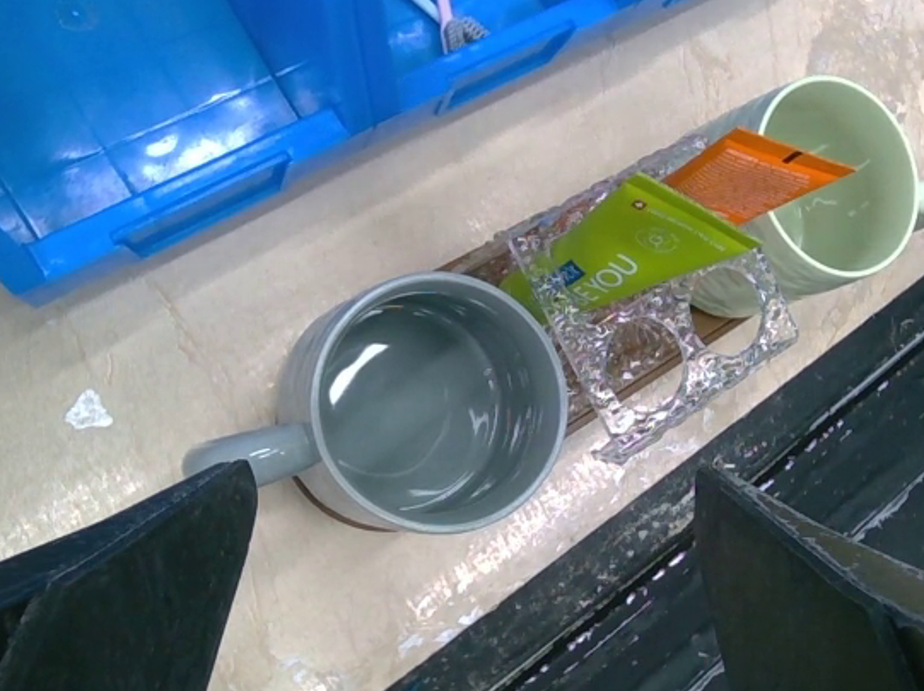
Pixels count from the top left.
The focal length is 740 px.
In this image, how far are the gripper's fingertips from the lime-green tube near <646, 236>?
116 mm.
